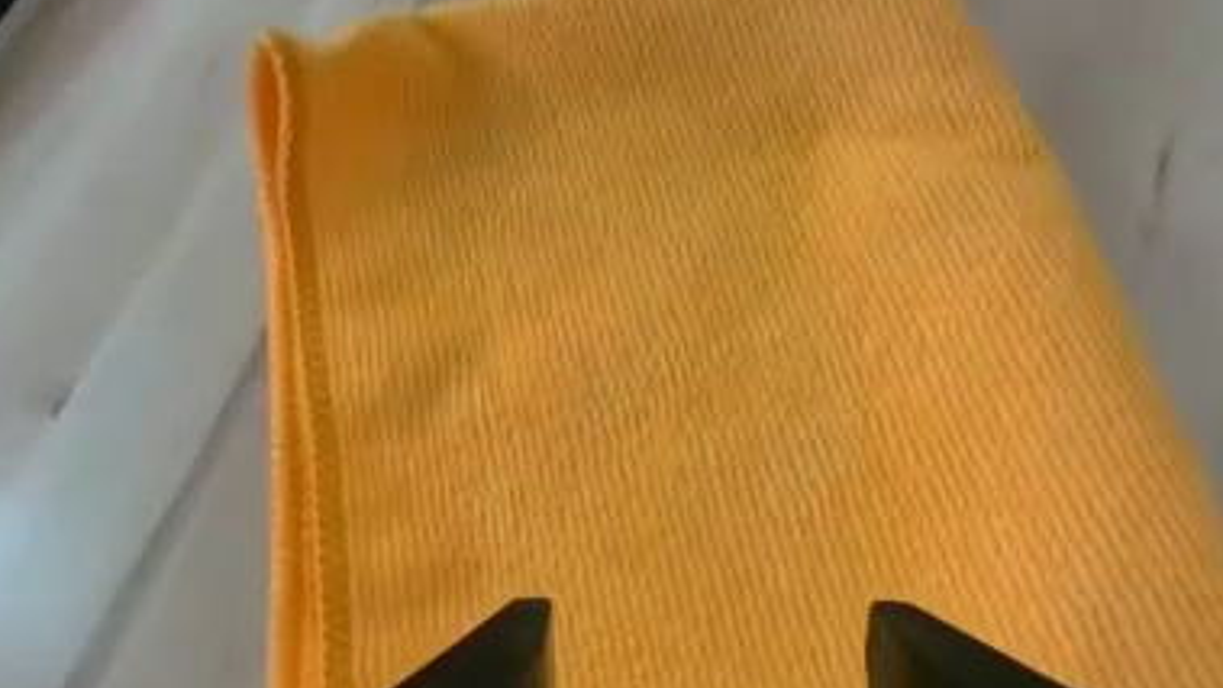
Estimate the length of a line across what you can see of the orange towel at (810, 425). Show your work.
Real span: about 14.6 cm
Opposite edges: (276, 619), (1123, 313)
Span in pixels = sqrt((1123 - 276)^2 + (619 - 313)^2) = 901 px
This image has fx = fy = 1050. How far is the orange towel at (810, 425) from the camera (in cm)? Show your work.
Depth = focal length * real span / span in pixels = 1050 * 14.6 / 901 = 17.0 cm
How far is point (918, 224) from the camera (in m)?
0.180
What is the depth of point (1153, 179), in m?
0.201
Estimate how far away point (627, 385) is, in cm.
18.2
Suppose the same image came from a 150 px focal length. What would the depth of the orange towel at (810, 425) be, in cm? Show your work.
Depth = focal length * real span / span in pixels = 150 * 14.6 / 901 = 2.4 cm
